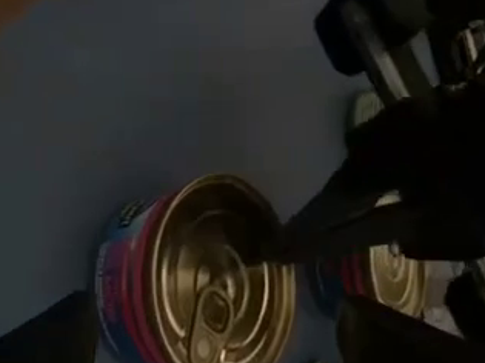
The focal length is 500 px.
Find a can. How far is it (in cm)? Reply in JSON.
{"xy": [193, 296], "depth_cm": 19.5}
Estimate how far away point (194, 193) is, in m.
0.195
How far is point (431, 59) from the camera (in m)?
0.526
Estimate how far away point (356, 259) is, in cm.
28.9
